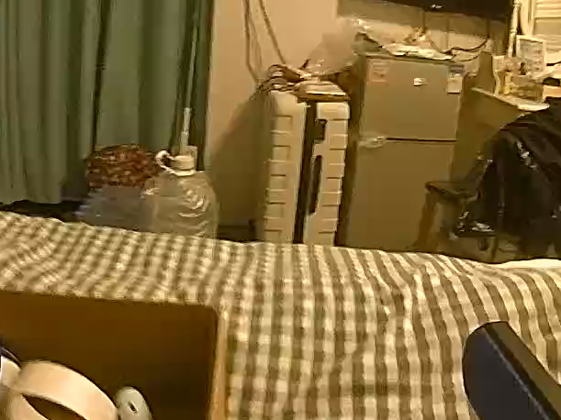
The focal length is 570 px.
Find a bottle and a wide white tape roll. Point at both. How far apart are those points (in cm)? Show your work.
Bottle: pixel (180, 198), depth: about 178.2 cm
Wide white tape roll: pixel (58, 384), depth: about 34.4 cm
Gap across the image: about 5.7 cm
Depth gap = 178.2 - 34.4 = 143.8 cm
Distance = sqrt(gap across the image^2 + depth gap^2) = sqrt(5.7^2 + 143.8^2) = 143.9 cm
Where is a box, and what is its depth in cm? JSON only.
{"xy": [154, 347], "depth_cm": 40.3}
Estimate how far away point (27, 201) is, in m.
2.459
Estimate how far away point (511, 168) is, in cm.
137.1
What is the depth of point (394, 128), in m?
2.040
